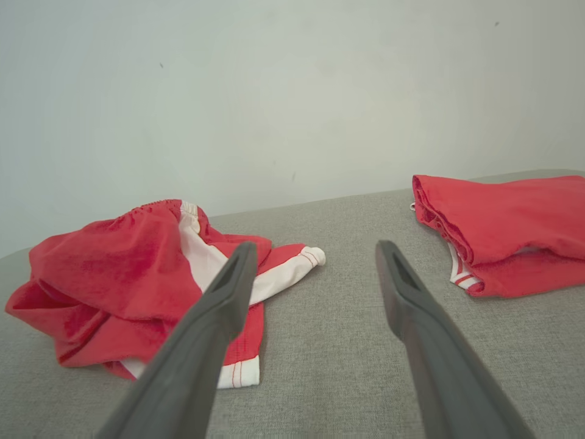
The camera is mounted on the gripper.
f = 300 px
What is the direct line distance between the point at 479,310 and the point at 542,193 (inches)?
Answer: 6.0 in
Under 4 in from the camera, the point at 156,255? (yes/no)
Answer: no
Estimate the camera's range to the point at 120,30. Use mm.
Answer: 556 mm
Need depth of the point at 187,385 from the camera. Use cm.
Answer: 6.1 cm
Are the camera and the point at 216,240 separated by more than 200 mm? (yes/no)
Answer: yes
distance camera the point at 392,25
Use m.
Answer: 0.479 m
